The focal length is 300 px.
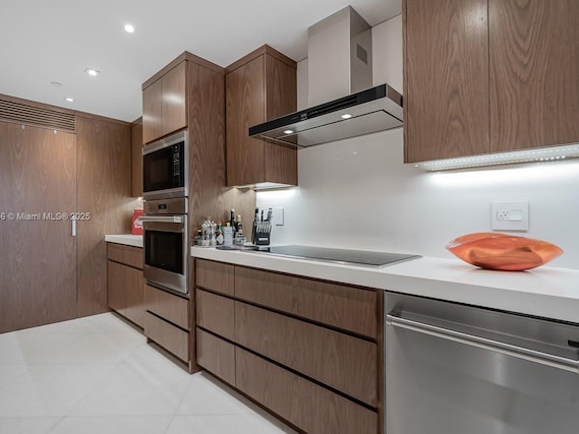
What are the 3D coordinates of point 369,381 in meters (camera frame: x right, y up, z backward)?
(0.32, -0.67, -1.20)

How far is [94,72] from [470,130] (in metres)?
2.75

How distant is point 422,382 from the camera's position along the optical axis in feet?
3.59

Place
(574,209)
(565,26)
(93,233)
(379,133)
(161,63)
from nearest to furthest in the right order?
1. (565,26)
2. (574,209)
3. (379,133)
4. (161,63)
5. (93,233)

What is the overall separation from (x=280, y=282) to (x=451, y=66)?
4.10ft

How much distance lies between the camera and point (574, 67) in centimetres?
104

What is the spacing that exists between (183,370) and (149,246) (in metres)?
1.05

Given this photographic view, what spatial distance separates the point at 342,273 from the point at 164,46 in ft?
6.52

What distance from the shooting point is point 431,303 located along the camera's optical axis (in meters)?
1.07

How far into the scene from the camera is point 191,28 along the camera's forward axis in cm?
188

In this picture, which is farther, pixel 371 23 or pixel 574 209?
pixel 371 23

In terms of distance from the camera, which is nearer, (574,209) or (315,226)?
(574,209)

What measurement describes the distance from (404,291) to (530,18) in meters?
1.10

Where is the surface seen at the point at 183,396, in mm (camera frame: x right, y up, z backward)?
(-665, -1130, -1846)

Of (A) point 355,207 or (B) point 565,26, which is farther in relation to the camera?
(A) point 355,207

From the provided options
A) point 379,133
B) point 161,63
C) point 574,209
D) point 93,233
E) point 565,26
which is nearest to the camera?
point 565,26

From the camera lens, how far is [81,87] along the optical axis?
105 inches

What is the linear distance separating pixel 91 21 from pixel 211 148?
3.35ft

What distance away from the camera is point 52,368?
2.18 meters

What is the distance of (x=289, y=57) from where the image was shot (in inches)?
88.1

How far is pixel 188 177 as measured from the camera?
6.95 ft

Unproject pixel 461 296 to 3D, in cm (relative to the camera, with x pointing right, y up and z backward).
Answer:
(56, -26, -98)

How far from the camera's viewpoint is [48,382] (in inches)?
78.5
